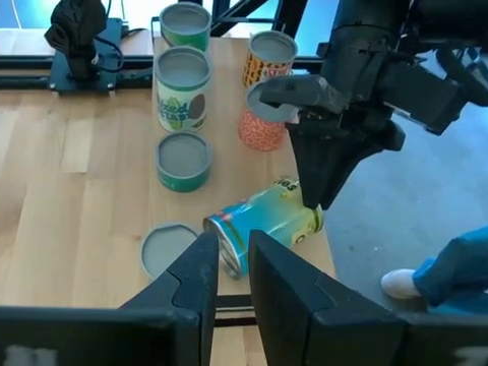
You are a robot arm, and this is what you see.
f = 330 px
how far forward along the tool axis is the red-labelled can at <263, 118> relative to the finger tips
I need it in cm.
approx. 28.1 cm
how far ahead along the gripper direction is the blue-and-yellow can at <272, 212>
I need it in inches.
approx. 7.4 in
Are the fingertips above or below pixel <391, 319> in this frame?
above
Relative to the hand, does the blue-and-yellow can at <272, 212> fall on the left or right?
right
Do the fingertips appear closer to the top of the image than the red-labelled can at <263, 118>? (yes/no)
no
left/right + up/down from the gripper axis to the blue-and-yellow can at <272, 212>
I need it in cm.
right: 5.8 cm and down: 7.4 cm
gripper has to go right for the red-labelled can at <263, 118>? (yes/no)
yes
